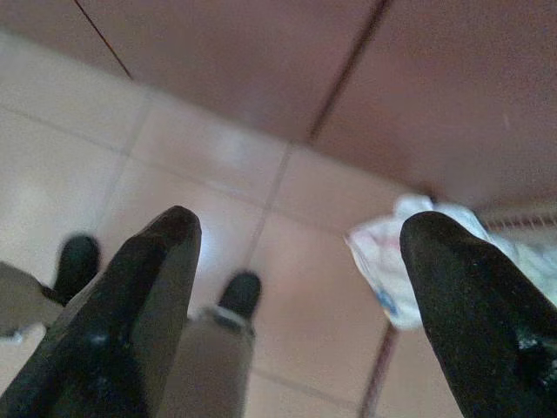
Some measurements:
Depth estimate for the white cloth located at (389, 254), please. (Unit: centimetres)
Roughly 64.9 cm.
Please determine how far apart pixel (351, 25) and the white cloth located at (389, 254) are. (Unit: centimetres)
Roughly 44.7 cm.
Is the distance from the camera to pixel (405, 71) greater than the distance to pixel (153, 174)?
No.
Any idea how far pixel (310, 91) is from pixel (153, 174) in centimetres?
Roughly 36.6 cm.
